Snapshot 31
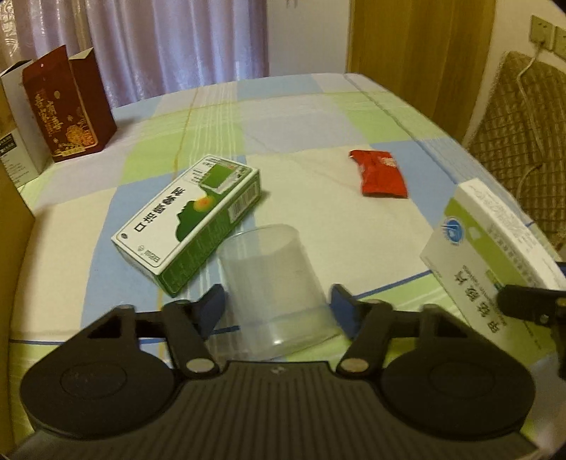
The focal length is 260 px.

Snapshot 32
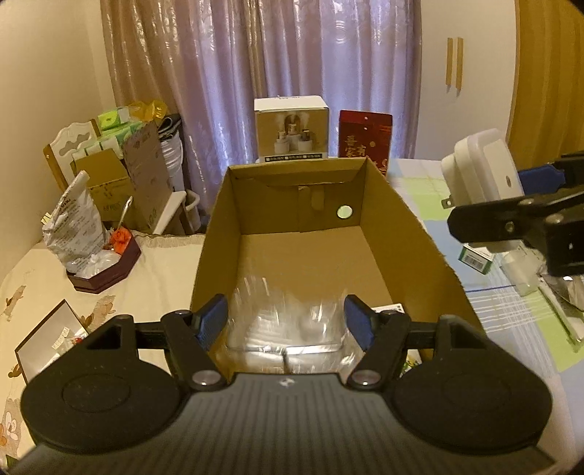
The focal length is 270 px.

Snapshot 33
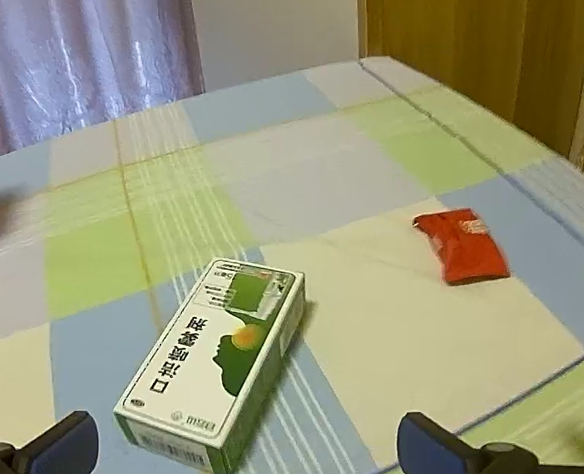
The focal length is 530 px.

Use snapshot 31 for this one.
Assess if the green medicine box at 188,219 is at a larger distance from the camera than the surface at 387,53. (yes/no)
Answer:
No
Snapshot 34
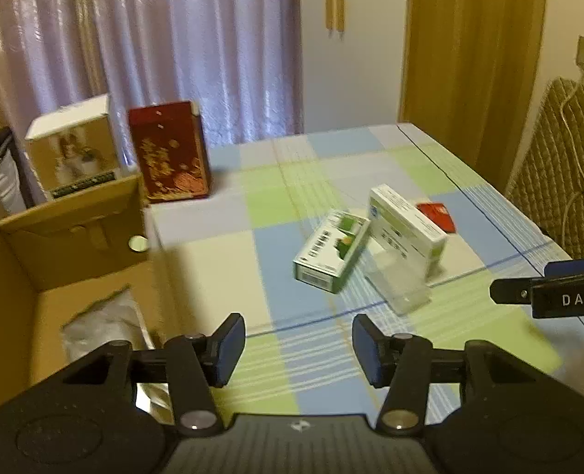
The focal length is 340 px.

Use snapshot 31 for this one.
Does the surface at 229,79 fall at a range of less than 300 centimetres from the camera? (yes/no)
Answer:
Yes
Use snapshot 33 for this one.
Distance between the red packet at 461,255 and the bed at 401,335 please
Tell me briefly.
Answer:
Looks like 7.2 centimetres.
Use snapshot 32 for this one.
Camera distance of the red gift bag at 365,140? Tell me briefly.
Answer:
48.4 centimetres.
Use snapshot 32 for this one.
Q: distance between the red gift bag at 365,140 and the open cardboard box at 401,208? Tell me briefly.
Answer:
roughly 25.2 centimetres
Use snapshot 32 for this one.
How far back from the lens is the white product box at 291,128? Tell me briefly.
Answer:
45.4 centimetres from the camera.
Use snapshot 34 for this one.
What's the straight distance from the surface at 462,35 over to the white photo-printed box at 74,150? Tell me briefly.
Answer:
~84.0 centimetres
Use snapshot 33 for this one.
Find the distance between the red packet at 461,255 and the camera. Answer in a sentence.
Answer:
The red packet at 461,255 sits about 31.7 centimetres away.
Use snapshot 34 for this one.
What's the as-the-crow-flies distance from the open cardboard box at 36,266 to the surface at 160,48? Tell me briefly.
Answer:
119.9 centimetres or so.
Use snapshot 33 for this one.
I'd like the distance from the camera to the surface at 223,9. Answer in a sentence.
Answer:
The camera is 104.8 centimetres from the surface at 223,9.
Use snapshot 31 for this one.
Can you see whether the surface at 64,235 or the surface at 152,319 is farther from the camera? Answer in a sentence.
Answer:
The surface at 64,235 is further away.
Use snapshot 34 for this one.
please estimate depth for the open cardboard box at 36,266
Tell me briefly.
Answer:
About 35.8 centimetres from the camera.
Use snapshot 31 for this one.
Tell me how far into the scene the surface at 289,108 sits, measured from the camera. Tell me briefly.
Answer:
Maybe 35.3 centimetres.
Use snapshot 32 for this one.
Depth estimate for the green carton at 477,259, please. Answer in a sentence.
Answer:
That's 34.4 centimetres.
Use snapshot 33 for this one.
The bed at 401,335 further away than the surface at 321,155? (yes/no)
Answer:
No
